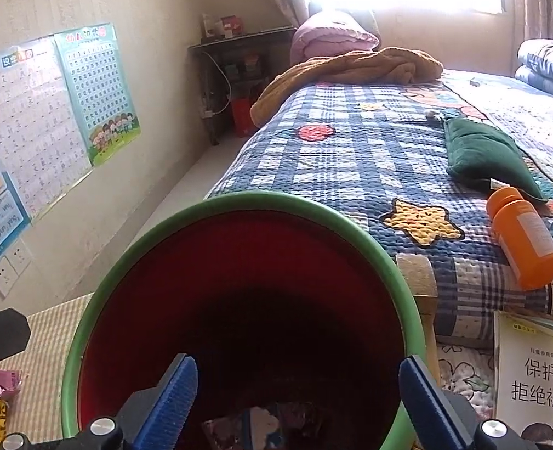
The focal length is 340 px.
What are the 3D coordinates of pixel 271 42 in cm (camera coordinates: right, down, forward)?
(-5.3, -134.5, 221.9)

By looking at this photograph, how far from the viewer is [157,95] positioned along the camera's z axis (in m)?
1.69

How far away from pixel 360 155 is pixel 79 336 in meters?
0.49

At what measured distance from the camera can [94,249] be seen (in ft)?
3.98

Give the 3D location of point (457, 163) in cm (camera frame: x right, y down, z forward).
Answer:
(27.3, -10.2, 46.0)

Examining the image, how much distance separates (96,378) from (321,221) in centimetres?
21.0

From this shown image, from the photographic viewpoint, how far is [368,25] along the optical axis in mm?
2003

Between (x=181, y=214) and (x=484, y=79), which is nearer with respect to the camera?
(x=181, y=214)

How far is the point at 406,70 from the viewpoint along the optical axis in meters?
1.14

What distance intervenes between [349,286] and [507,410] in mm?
188

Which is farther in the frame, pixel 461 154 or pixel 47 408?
pixel 461 154

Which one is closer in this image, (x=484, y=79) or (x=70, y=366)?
(x=70, y=366)

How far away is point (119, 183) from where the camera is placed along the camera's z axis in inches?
54.55

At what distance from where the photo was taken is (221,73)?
7.348 ft

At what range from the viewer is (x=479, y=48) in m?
2.00

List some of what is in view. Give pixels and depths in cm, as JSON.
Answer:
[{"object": "purple wrapper", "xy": [223, 446], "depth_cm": 24.9}, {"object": "candy wrapper", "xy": [264, 429], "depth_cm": 24.6}, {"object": "green cushion", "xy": [483, 157], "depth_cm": 44.5}, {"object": "orange bottle", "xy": [524, 245], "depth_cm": 27.8}]

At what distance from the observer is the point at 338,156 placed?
0.56 m

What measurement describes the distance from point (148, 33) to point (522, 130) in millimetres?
1762
